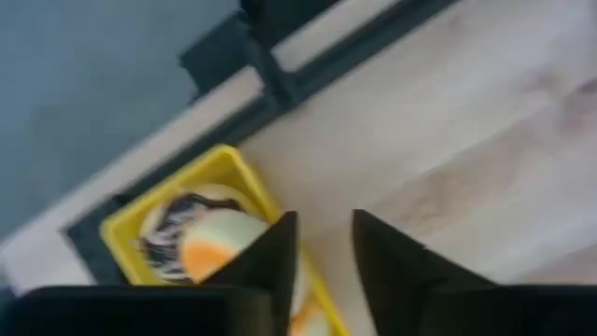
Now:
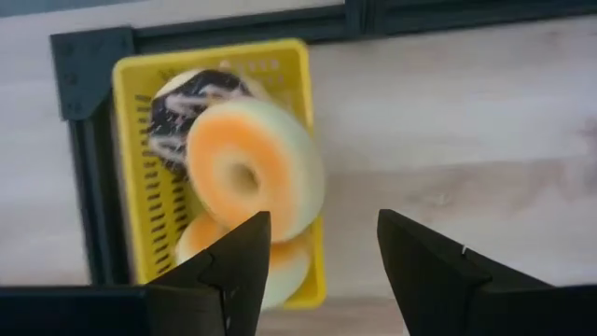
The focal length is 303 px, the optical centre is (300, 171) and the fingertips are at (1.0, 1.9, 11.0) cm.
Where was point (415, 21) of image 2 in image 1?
[325, 75]
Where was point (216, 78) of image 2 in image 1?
[180, 207]
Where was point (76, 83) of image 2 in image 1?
[95, 255]
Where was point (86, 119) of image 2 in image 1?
[112, 280]
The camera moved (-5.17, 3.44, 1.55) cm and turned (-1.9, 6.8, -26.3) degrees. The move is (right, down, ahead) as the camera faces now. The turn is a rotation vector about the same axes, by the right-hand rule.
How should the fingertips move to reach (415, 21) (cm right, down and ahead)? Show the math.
Match in image 1: (325, 75)
Lens distortion: small
With the camera's turn undone = (325, 75) rotated by (1.9, -6.8, 26.3) degrees = (332, 78)
Shift in x = 332 - 415 = -83 px
Pixels from centre = 332 - 300 = 32 px
Depth = (focal length · move right - pixels from centre · move ahead) / shift = (303 · (-5.17) - 32 · 1.55) / (-83) = (-1566.51 - 49.6) / (-83) = -1616.11 / (-83) = 19.5 cm
Right of the camera = (x - centre x) · depth / focal length = (415 - 300) · 19.5 / 303 = 7.4 cm
Down from the camera = (y - centre y) · depth / focal length = (21 - 171) · 19.5 / 303 = -9.7 cm
Offset = (right, down, depth) - fingertips = (7.4, -9.7, 19.5) - (1.0, 1.9, 11.0) = (6.4, -11.6, 8.5) cm
Would the fingertips close on that exact spot? no
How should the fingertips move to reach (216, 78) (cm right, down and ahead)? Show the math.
Match in image 1: (180, 207)
Lens distortion: small
With the camera's turn undone = (180, 207) rotated by (1.9, -6.8, 26.3) degrees = (136, 130)
Shift in x = 136 - 216 = -80 px
Pixels from centre = 136 - 300 = -164 px
Depth = (focal length · move right - pixels from centre · move ahead) / shift = (303 · (-5.17) - (-164) · 1.55) / (-80) = (-1566.51 - (-254.2)) / (-80) = -1312.31 / (-80) = 16.4 cm
Right of the camera = (x - centre x) · depth / focal length = (216 - 300) · 16.4 / 303 = -4.5 cm
Down from the camera = (y - centre y) · depth / focal length = (78 - 171) · 16.4 / 303 = -5.0 cm
Offset = (right, down, depth) - fingertips = (-4.5, -5.0, 16.4) - (1.0, 1.9, 11.0) = (-5.5, -6.9, 5.4) cm
Would the fingertips close on that exact spot? no
